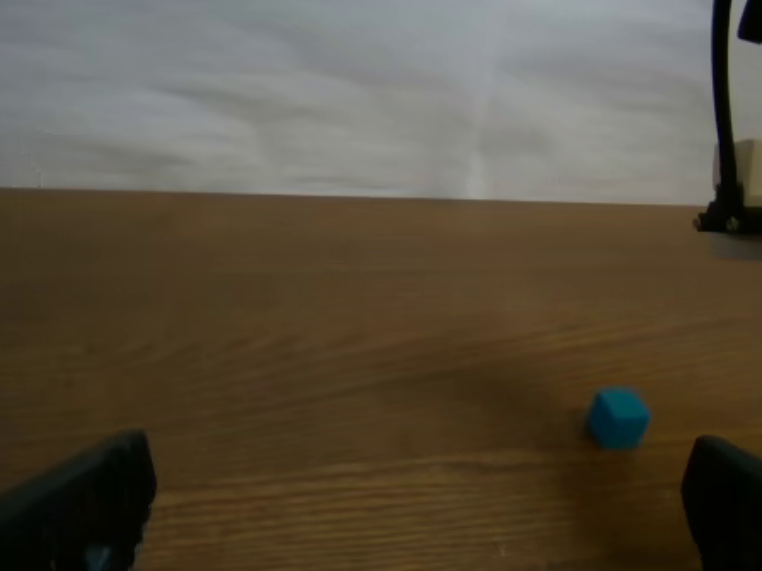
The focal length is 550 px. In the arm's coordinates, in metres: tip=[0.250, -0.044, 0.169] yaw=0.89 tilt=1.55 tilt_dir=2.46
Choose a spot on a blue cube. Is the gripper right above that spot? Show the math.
Blue cube: at (619, 416)
Spot straight below the gripper: below the picture
Gap right in the picture ≈ 0.138 m
Gap up in the picture ≈ 0.200 m
Picture right, in the arm's axes = (cos(yaw), sin(yaw)) = (cos(0.89), sin(0.89)) = (0.629, 0.777)
Picture up, in the arm's axes = (-sin(yaw), cos(yaw)) = (-0.777, 0.629)
Move = gap right * picture right + gap up * picture up = 0.138 * (0.629, 0.777) + 0.200 * (-0.777, 0.629) = (-0.069, 0.233) m
Target = tip + move = (0.250, -0.044) + (-0.069, 0.233) = (0.181, 0.189) m
Length of the move = sqrt((-0.069)^2 + 0.233^2) = 0.243 m
Lined up (within 0.02 m)? 0.243 >= 0.02, so no
